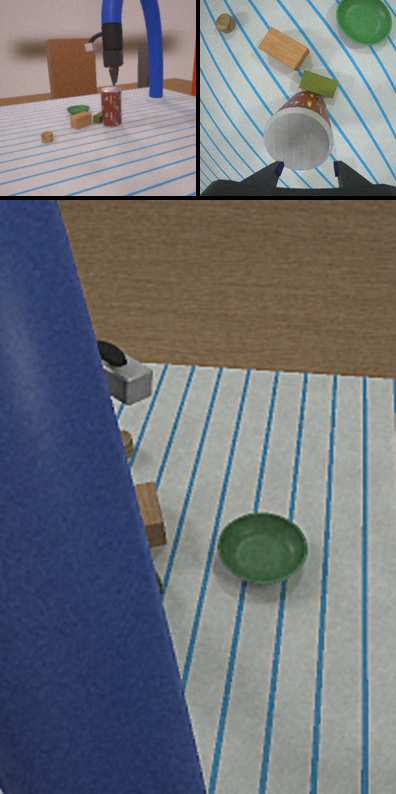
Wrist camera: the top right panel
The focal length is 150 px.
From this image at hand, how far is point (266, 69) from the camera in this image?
245mm

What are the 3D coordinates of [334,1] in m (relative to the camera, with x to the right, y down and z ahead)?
(0.056, -0.165, 0.210)

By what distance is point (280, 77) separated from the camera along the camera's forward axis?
0.800 ft

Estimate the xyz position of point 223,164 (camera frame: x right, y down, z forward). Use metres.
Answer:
(-0.179, 0.153, 0.296)

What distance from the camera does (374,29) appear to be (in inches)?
8.07

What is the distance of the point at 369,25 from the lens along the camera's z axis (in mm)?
205

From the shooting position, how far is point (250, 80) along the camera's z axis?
252 mm

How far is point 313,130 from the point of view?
124 millimetres

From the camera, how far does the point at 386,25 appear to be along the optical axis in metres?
0.193

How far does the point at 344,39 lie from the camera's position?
219 millimetres

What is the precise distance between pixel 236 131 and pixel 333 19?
0.271m

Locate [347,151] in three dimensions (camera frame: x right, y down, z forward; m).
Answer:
(0.089, 0.100, 0.251)

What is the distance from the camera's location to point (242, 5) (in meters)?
0.231
